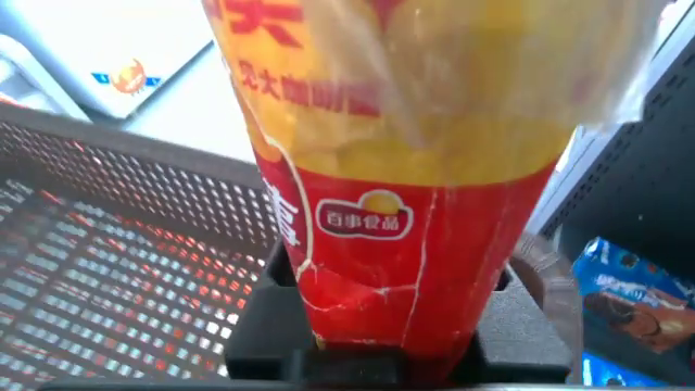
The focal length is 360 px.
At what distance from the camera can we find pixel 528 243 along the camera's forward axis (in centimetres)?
19.9

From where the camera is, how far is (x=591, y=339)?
0.494 meters

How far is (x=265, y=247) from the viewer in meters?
0.284
